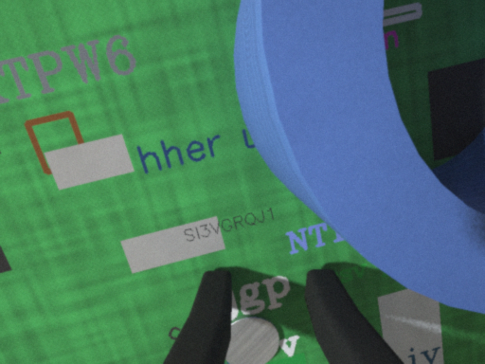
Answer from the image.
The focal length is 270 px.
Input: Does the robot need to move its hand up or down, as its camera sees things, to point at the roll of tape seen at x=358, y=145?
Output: Up
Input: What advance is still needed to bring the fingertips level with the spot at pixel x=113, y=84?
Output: About 11 mm
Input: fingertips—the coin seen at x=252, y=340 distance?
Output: About 24 mm
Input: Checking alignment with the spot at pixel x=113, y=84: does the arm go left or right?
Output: Left
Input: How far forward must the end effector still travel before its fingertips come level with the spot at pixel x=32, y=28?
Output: About 12 mm
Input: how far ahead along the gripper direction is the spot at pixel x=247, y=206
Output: About 8 mm
